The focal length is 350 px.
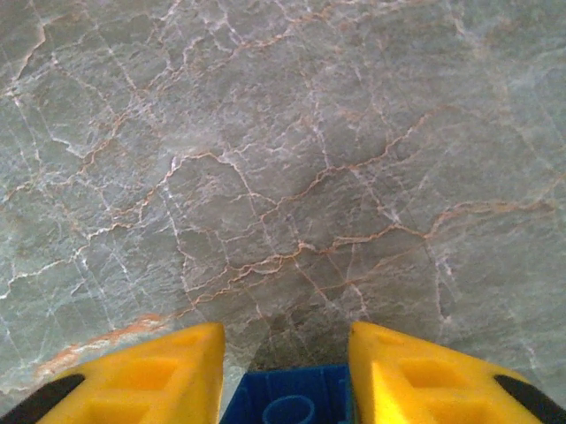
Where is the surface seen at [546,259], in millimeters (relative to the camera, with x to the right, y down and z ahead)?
(65, 13, 86)

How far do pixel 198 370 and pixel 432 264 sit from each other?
0.206 ft

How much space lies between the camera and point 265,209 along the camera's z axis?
0.097 meters

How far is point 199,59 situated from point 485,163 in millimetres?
81

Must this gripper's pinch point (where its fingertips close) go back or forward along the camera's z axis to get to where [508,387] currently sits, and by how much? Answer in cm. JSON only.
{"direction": "back", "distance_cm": 3.4}

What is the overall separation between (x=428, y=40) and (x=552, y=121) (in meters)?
0.036

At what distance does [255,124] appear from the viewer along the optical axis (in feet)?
0.314

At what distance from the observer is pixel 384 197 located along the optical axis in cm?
9.2

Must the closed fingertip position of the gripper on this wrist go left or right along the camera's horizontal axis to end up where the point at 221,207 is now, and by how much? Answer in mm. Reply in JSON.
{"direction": "left", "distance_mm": 19}

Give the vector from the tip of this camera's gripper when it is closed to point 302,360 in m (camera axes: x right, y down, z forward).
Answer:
(0.004, 0.009, 0.006)

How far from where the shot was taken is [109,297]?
10.8cm

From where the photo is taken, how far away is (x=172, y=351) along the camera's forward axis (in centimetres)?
7.3

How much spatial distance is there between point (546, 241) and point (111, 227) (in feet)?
0.397

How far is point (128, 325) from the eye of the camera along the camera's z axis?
10.8 centimetres

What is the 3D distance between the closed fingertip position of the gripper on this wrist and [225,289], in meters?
0.023

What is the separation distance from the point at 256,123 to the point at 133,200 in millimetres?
44

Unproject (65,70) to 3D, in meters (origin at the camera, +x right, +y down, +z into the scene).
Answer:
(-0.067, -0.042, 0.104)

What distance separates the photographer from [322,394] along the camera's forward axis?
3.41 inches

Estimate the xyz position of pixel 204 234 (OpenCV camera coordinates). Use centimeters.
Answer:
(-2.4, 0.7, 10.1)

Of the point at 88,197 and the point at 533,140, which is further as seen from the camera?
the point at 88,197

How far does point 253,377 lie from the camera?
0.300 ft

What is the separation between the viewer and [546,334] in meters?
0.087

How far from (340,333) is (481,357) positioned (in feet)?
0.122
